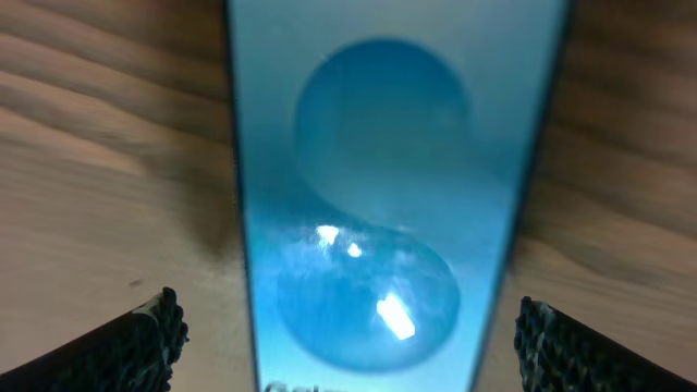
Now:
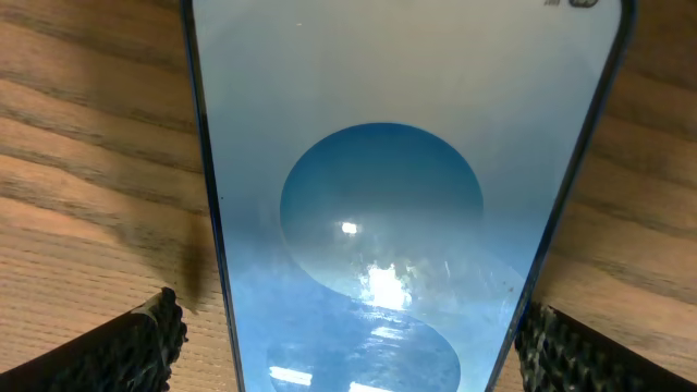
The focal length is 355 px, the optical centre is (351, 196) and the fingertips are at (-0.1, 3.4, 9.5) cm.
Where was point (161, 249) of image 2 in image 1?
[187, 181]
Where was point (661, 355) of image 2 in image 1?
[653, 290]
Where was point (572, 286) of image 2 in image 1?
[560, 214]
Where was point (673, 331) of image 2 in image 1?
[666, 265]
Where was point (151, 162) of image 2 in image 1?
[188, 93]
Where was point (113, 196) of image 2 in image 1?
[150, 127]
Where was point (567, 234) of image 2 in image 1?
[554, 160]
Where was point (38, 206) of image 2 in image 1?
[77, 136]
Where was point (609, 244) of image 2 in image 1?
[593, 169]
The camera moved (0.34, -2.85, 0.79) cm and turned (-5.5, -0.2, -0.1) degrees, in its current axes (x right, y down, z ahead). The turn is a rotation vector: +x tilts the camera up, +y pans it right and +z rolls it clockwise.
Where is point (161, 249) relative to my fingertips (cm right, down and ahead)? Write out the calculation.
Match in image 1: (187, 181)
Lens distortion: small
Without the rotation = (187, 181) rotated by (5.5, 0.2, 0.1) degrees = (187, 146)
Disparity in y = 146 - 249 = -103 px
Pixels from centre = 146 - 196 = -50 px
Depth = (focal length × move down - pixels from centre × move ahead) / disparity = (355 × (-2.85) - (-50) × 0.79) / (-103) = (-1011.75 - (-39.5)) / (-103) = -972.25 / (-103) = 9.4 cm
Right of the camera = (x - centre x) × depth / focal length = (161 - 351) × 9.4 / 355 = -5.0 cm
Down from the camera = (y - centre y) × depth / focal length = (249 - 196) × 9.4 / 355 = 1.4 cm
Offset = (right, down, depth) - fingertips = (-5.0, 1.4, 9.4) - (-0.1, 3.4, 9.5) = (-4.9, -2.0, -0.1) cm
Between the fingers? maybe
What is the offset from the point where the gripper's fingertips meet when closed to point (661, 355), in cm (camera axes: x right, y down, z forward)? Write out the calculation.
Match in image 1: (653, 290)
Lens distortion: small
Without the rotation = (653, 290) rotated by (5.5, 0.2, 0.1) degrees = (649, 255)
Disparity in y = 255 - 355 = -100 px
Pixels from centre = 255 - 196 = 59 px
Depth = (focal length × move down - pixels from centre × move ahead) / disparity = (355 × (-2.85) - 59 × 0.79) / (-100) = (-1011.75 - 46.61) / (-100) = -1058.36 / (-100) = 10.6 cm
Right of the camera ≈ 9.4 cm
Down from the camera ≈ 4.8 cm
Offset = (right, down, depth) - fingertips = (9.4, 4.8, 10.6) - (-0.1, 3.4, 9.5) = (9.5, 1.4, 1.1) cm
Between the fingers? no
